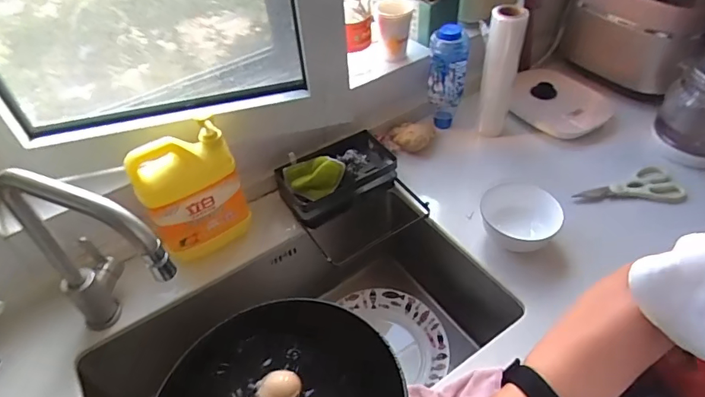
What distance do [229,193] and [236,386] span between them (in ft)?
0.969

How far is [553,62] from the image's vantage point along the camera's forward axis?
110.1 centimetres

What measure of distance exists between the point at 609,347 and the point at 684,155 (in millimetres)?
704

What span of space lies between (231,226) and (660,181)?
0.770 metres

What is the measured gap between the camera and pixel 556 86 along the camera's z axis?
104.0 cm

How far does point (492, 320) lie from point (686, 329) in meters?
0.520

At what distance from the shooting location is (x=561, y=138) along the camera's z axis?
0.960 meters

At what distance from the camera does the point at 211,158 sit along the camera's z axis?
69.4 centimetres

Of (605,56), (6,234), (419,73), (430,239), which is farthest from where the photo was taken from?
(605,56)

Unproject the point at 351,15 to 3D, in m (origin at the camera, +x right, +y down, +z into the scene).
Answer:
(-0.002, -0.343, 0.871)

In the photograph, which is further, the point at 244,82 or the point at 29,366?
the point at 244,82

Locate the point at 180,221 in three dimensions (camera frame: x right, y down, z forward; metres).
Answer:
(-0.263, 0.034, 0.708)

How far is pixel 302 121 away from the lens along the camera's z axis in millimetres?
780

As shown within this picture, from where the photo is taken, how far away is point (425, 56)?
0.974 meters

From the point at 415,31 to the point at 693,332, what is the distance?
2.629 feet

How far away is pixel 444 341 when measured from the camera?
0.859m

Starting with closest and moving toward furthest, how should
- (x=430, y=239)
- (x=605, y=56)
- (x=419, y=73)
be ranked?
(x=430, y=239), (x=419, y=73), (x=605, y=56)

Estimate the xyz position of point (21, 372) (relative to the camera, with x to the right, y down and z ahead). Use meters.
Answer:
(-0.497, 0.262, 0.697)

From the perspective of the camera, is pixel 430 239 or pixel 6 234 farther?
pixel 430 239

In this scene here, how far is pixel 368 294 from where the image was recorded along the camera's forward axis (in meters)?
0.939

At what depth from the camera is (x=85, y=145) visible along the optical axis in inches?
28.16

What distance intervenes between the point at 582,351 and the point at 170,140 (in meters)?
0.565

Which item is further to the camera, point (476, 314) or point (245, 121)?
point (476, 314)
